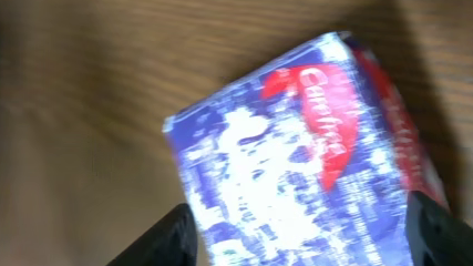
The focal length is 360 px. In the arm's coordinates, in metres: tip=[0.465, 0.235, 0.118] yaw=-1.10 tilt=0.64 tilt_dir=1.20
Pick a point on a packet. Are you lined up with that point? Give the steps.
Packet: pixel (305, 163)
Going straight down, the gripper lands at: (337, 197)
Gap right in the image ≈ -0.013 m
Gap up in the image ≈ 0.012 m
Image right, in the arm's axes = (cos(yaw), sin(yaw)) = (cos(-1.10), sin(-1.10)) = (0.454, -0.891)
Image up, in the arm's axes = (-sin(yaw), cos(yaw)) = (0.891, 0.454)
Move = gap right * image right + gap up * image up = -0.013 * (0.454, -0.891) + 0.012 * (0.891, 0.454) = (0.005, 0.017) m
Target = tip + move = (0.465, 0.235) + (0.005, 0.017) = (0.470, 0.252) m
Distance to move = sqrt(0.005^2 + 0.017^2) = 0.018 m
Lined up (within 0.02 m)? 0.018 < 0.02, so yes
